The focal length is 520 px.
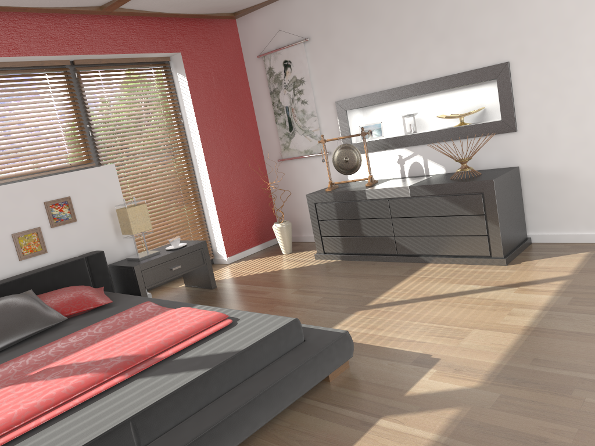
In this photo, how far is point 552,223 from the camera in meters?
3.84

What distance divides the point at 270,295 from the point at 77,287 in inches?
53.6

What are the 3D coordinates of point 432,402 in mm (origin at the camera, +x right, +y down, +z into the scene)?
(550, 733, 2108)

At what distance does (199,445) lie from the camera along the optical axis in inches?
72.7

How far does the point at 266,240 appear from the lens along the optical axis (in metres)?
5.65

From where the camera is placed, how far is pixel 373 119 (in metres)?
4.91

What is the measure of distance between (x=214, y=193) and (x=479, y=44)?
2740 mm

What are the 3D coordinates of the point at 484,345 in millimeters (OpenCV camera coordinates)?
(908, 593, 2498)

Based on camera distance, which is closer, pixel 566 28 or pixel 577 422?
pixel 577 422

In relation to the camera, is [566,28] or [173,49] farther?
[173,49]

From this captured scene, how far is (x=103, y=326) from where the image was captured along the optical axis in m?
2.81

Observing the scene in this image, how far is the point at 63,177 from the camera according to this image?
3943mm

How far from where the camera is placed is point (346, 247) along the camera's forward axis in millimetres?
4483

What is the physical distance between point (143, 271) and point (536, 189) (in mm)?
3024

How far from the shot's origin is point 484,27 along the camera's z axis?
380 centimetres

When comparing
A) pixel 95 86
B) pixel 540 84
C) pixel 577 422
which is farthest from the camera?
pixel 95 86

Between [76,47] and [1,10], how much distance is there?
0.65 meters

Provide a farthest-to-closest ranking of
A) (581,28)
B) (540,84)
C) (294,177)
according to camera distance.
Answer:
(294,177) → (540,84) → (581,28)

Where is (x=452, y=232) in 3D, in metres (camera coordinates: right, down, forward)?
(1.14, 0.07, 3.78)

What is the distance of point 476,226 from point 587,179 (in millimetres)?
837

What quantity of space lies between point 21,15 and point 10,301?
86.2 inches

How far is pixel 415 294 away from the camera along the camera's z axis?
336 cm

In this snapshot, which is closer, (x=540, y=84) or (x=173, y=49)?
(x=540, y=84)
